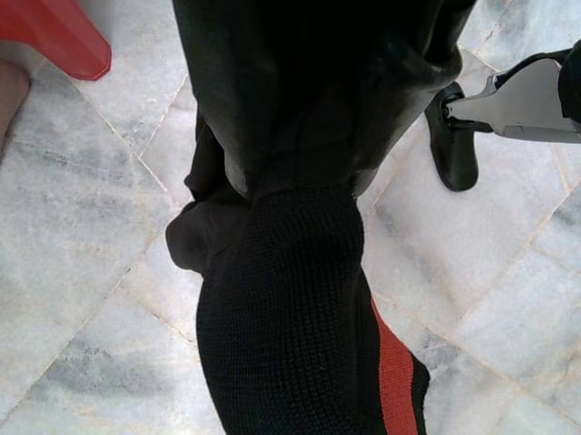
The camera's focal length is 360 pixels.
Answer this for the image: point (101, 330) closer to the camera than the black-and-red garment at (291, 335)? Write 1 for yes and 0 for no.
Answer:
0
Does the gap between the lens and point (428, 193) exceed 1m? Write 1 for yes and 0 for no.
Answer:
0
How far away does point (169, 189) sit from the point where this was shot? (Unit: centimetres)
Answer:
57.9cm
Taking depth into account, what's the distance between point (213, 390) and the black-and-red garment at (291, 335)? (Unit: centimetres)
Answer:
2.4cm
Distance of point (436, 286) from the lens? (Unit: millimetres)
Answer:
621mm
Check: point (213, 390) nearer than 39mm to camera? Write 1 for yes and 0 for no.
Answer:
0
